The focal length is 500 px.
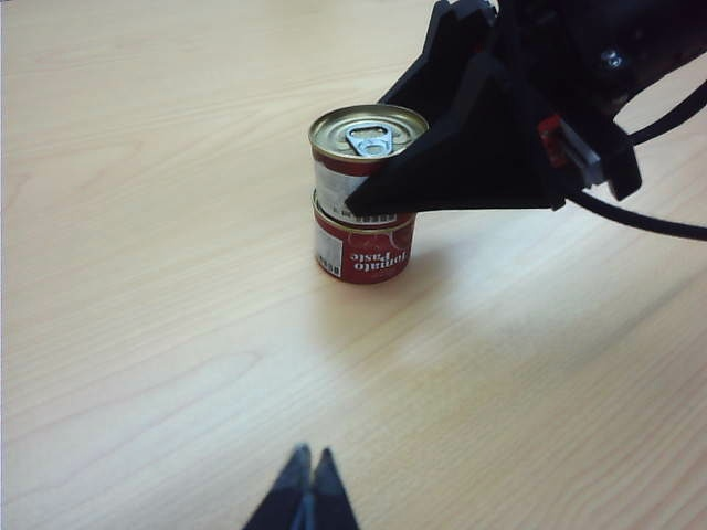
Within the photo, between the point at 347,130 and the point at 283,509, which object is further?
the point at 347,130

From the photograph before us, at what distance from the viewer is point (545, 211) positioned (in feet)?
1.017

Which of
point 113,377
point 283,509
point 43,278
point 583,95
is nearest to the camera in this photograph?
point 283,509

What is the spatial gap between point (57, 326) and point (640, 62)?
0.876 ft

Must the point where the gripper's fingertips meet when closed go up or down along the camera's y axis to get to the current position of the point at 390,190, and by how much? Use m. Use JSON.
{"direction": "up", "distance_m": 0.070}

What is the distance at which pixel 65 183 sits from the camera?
0.314 metres

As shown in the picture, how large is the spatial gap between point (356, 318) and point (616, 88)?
0.470 feet

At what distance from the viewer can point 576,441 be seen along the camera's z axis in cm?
20.0

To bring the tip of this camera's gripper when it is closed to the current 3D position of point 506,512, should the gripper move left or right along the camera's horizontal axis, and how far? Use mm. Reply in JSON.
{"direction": "right", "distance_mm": 60}

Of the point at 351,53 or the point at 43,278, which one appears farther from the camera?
the point at 351,53

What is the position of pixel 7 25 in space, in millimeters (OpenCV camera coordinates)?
(-364, -247, 510)

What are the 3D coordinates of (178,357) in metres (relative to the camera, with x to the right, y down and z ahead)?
(-0.082, 0.040, 0.223)

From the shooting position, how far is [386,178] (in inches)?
8.27

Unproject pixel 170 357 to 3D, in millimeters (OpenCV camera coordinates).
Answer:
(-85, 40, 223)

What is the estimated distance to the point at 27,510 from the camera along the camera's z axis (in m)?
0.174

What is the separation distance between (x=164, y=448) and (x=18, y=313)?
11.0 centimetres

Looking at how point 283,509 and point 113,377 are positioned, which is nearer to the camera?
point 283,509

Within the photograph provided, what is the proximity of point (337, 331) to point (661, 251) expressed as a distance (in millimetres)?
192

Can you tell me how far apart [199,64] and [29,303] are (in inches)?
11.33

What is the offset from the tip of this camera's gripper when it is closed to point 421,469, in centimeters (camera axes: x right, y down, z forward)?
(3.1, 3.9, 9.4)

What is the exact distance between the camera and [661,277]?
27.0 centimetres

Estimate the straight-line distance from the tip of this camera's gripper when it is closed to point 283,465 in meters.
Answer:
0.103

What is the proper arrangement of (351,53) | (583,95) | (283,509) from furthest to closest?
(351,53), (583,95), (283,509)

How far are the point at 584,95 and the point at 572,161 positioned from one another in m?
0.025

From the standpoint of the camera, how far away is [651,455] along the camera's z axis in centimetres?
19.6

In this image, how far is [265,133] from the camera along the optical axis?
14.52 inches

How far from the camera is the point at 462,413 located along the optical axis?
207 millimetres
